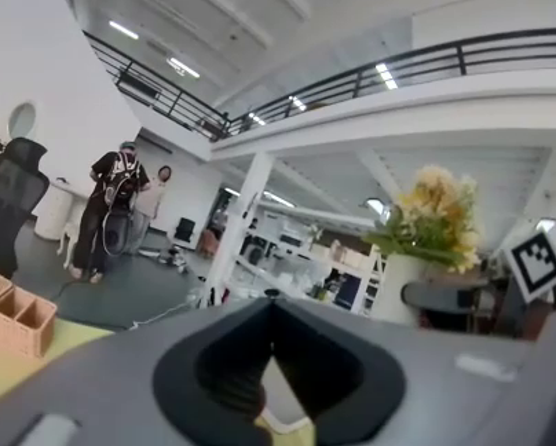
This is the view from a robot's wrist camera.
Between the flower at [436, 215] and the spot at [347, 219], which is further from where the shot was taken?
the spot at [347, 219]
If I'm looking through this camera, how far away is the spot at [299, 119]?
257.5 centimeters
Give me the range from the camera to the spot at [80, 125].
201.4 centimeters
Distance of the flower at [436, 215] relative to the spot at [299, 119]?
274.3 centimeters
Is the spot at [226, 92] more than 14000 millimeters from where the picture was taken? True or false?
false
